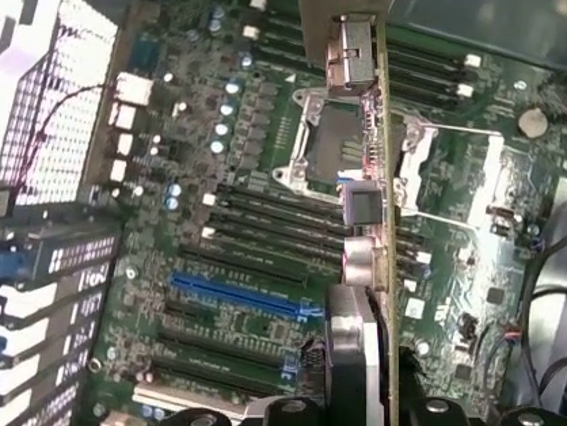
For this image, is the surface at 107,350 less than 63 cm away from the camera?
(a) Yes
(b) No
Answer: a
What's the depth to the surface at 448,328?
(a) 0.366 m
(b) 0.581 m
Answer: a
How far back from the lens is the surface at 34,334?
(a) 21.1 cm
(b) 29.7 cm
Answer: b
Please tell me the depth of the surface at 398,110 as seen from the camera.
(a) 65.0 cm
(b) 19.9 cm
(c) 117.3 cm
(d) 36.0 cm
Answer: d
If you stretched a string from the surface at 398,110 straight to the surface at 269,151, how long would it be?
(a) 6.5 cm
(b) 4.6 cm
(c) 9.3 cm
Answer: c
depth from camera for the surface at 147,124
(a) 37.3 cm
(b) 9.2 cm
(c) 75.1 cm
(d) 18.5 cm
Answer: a
